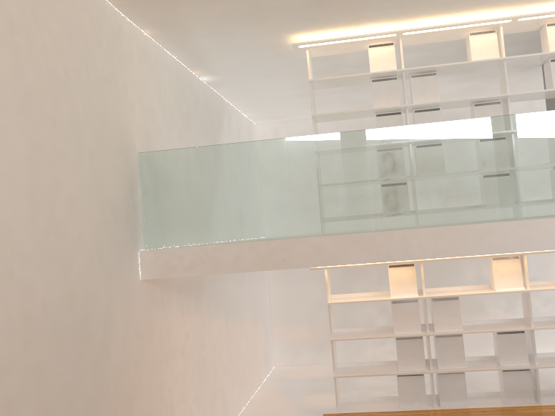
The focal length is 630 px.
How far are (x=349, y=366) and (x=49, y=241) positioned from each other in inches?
136

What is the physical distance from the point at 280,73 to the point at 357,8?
201 cm

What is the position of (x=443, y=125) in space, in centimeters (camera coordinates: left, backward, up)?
(-122, -463, 61)

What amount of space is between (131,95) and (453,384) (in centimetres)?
374

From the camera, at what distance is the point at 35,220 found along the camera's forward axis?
3436 millimetres

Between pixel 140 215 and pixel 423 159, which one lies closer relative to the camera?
pixel 423 159

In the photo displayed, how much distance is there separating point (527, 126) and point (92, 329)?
3290mm

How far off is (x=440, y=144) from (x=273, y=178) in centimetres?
126

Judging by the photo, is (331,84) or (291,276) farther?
(291,276)

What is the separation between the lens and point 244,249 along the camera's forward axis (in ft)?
15.5

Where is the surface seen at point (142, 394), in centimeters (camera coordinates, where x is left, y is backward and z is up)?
(99, -471, -137)

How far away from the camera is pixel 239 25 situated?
538 centimetres

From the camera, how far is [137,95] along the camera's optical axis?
5.10m

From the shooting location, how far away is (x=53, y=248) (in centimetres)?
361

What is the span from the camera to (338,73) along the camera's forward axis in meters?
7.31

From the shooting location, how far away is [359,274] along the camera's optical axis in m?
9.89

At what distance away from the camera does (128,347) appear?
4.52 meters

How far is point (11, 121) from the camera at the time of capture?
3276mm

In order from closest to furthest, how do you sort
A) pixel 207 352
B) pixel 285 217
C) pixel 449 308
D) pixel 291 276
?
pixel 285 217 < pixel 449 308 < pixel 207 352 < pixel 291 276

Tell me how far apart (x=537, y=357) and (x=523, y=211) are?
77.1 inches

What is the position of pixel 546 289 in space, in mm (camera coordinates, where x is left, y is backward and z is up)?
(-2319, -5472, -700)

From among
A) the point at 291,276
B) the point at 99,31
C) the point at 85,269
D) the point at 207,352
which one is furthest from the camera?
the point at 291,276

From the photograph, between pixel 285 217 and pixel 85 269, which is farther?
pixel 285 217
